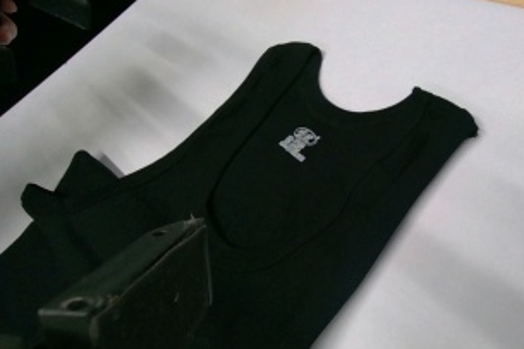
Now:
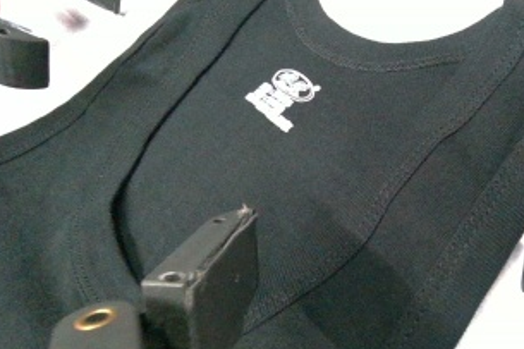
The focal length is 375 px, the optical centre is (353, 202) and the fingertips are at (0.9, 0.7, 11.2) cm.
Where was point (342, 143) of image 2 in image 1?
[331, 166]
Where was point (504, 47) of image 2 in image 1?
[412, 114]
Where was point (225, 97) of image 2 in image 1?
[268, 143]
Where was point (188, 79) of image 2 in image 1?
[246, 134]
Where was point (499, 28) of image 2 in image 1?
[410, 104]
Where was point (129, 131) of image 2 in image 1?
[213, 164]
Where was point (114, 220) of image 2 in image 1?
[209, 211]
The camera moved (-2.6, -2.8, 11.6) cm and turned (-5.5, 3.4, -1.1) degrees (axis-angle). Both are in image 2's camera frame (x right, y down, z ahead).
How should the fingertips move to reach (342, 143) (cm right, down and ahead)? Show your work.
Match in image 1: (331, 166)
Lens distortion: small
Without the rotation = (331, 166) rotated by (5.5, -3.4, 1.1) degrees = (309, 128)
Disparity in x = 309 − 342 = -33 px
Pixels from centre = 309 − 353 = -44 px
Depth = (focal length × move right − pixels from centre × move ahead) ÷ disparity = (375 × (-2.6) − (-44) × 11.6) ÷ (-33) = (-975 − (-510.4)) ÷ (-33) = -464.6 ÷ (-33) = 14.1 cm
Right of the camera = (x − centre x) × depth ÷ focal length = (342 − 353) × 14.1 ÷ 375 = -0.4 cm
Down from the camera = (y − centre y) × depth ÷ focal length = (143 − 202) × 14.1 ÷ 375 = -2.2 cm
Offset = (right, down, depth) − fingertips = (-0.4, -2.2, 14.1) − (0.9, 0.7, 11.2) = (-1.3, -2.9, 2.9) cm
Would closing now pinch that exact spot? no
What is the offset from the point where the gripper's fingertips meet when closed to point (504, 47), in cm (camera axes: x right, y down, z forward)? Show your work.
Match in image 1: (412, 114)
Lens distortion: small
Without the rotation = (412, 114) rotated by (5.5, -3.4, 1.1) degrees = (393, 77)
Disparity in x = 393 − 504 = -111 px
Pixels from centre = 393 − 353 = 40 px
Depth = (focal length × move right − pixels from centre × move ahead) ÷ disparity = (375 × (-2.6) − 40 × 11.6) ÷ (-111) = (-975 − 464) ÷ (-111) = -1439 ÷ (-111) = 13.0 cm
Right of the camera = (x − centre x) × depth ÷ focal length = (504 − 353) × 13.0 ÷ 375 = 5.2 cm
Down from the camera = (y − centre y) × depth ÷ focal length = (47 − 202) × 13.0 ÷ 375 = -5.4 cm
Offset = (right, down, depth) − fingertips = (5.2, -5.4, 13.0) − (0.9, 0.7, 11.2) = (4.3, -6.1, 1.8) cm
Would closing now pinch that exact spot? no
